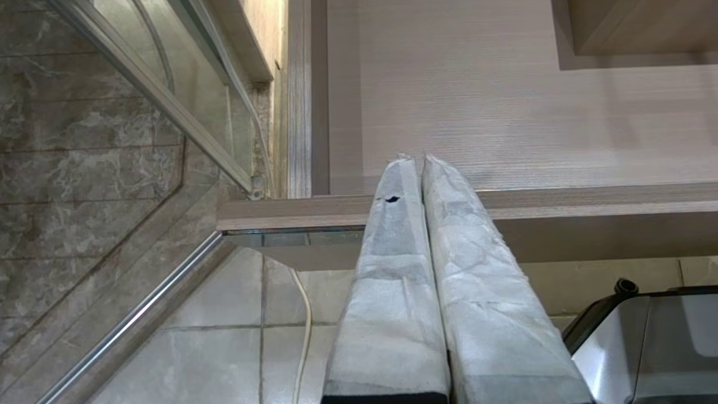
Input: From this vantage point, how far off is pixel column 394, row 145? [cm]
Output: 50.2 cm
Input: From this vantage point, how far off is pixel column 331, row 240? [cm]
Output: 28.9 cm
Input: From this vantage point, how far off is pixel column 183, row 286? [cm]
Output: 71.4 cm
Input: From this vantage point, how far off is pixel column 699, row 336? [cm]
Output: 46.3 cm
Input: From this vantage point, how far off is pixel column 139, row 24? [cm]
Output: 39.9 cm
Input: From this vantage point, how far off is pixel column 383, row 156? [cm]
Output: 50.0 cm
